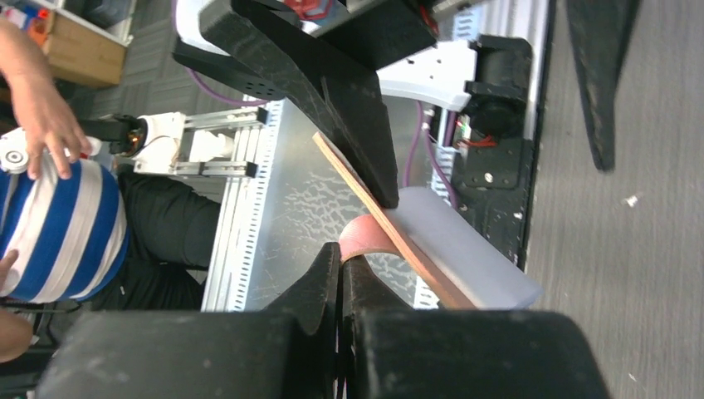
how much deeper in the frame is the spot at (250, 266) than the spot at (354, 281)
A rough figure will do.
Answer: 0.61m
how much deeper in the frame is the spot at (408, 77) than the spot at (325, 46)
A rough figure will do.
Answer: 0.21m
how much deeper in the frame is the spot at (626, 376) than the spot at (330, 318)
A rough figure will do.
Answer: 0.31m
